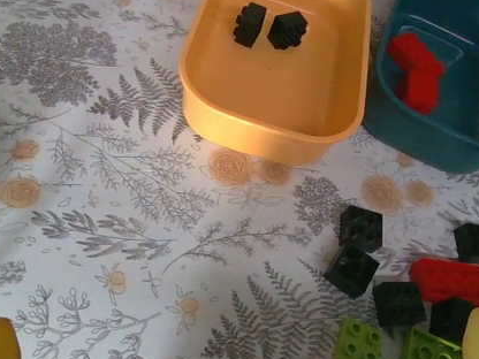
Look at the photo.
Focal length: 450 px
Q1. Suppose the lime-green lego @ x=431, y=354 gets bumped leftward in the photo. Does that move it toward the centre?
A1. yes

Q2. Would you need to add to the lime-green lego @ x=431, y=354's x-coordinate to reach the centre's x?
A2. no

